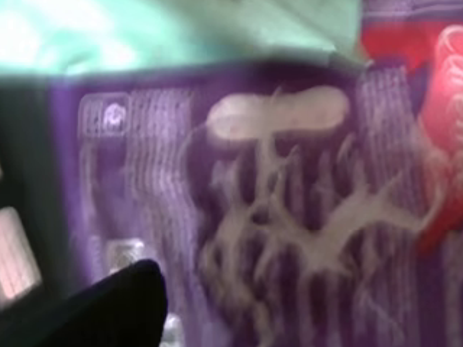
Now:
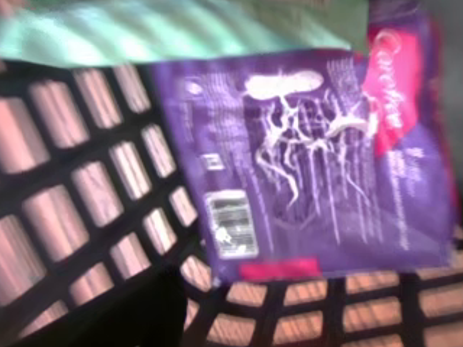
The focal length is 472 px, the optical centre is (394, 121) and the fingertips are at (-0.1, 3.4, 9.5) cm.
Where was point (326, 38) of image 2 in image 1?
[289, 30]
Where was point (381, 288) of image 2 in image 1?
out of view
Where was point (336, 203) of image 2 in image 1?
[344, 341]
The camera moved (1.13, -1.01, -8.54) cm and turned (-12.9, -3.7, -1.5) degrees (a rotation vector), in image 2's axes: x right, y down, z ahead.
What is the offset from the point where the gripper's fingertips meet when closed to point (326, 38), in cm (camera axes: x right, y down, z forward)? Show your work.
Match in image 1: (289, 30)
Lens distortion: small
Without the rotation = (289, 30) rotated by (12.9, 3.7, 1.5) degrees = (318, -88)
Parallax in y = -88 − 38 = -126 px
Pixels from centre = -88 − 121 = -209 px
Depth = (focal length × move down − pixels from centre × move ahead) ÷ parallax = (472 × (-1.01) − (-209) × (-8.54)) ÷ (-126) = (-476.72 − 1784.86) ÷ (-126) = -2261.58 ÷ (-126) = 17.9 cm
Right of the camera = (x − centre x) × depth ÷ focal length = (326 − 394) × 17.9 ÷ 472 = -2.6 cm
Down from the camera = (y − centre y) × depth ÷ focal length = (38 − 121) × 17.9 ÷ 472 = -3.1 cm
From the fingertips = (right, down, depth) − fingertips = (-2.6, -3.1, 17.9) − (-0.1, 3.4, 9.5) = (-2.5, -6.5, 8.4) cm
Between the fingers? no
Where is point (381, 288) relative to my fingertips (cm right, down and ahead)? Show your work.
Match in image 1: out of view, so can't triangulate
Estimated depth ≈ 22.1 cm
Right of the camera = (x − centre x) × depth ÷ focal length = (381 − 394) × 22.1 ÷ 472 = -0.6 cm
Down from the camera = (y − centre y) × depth ÷ focal length = (288 − 121) × 22.1 ÷ 472 = 7.8 cm
From the fingertips = (right, down, depth) − fingertips = (-0.6, 7.8, 22.1) − (-0.1, 3.4, 9.5) = (-0.5, 4.4, 12.6) cm
Between the fingers? no
